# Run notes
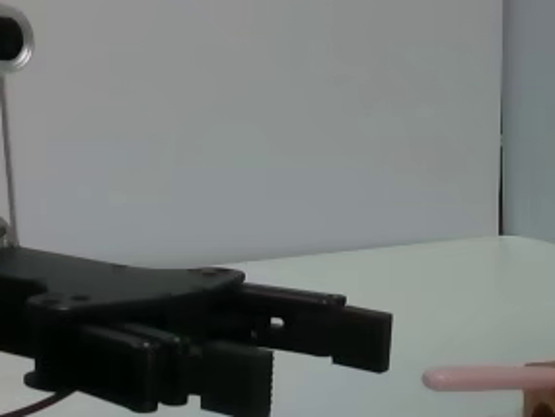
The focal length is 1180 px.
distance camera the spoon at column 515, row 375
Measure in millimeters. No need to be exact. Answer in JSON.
{"value_mm": 468}
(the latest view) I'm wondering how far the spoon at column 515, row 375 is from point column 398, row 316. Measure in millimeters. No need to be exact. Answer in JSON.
{"value_mm": 263}
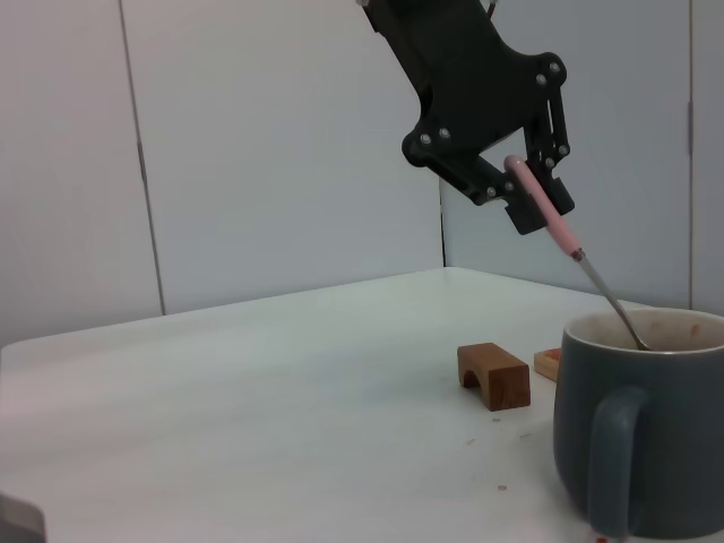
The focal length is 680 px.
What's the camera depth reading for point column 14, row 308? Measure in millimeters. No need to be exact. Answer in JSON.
{"value_mm": 761}
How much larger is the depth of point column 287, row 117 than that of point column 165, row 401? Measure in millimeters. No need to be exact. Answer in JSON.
{"value_mm": 326}
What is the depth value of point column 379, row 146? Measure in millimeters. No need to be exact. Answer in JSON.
{"value_mm": 922}
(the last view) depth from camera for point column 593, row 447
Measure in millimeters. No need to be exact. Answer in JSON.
{"value_mm": 282}
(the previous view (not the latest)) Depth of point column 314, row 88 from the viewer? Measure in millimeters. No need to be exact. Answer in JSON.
{"value_mm": 909}
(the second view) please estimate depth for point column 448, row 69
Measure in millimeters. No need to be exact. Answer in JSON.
{"value_mm": 334}
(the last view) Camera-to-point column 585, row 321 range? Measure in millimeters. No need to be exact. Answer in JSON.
{"value_mm": 359}
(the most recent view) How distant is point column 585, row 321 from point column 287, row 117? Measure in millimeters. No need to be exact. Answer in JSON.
{"value_mm": 585}
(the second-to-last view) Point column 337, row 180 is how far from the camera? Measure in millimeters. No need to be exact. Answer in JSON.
{"value_mm": 931}
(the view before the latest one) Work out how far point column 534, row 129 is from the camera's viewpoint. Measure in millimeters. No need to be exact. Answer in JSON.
{"value_mm": 951}
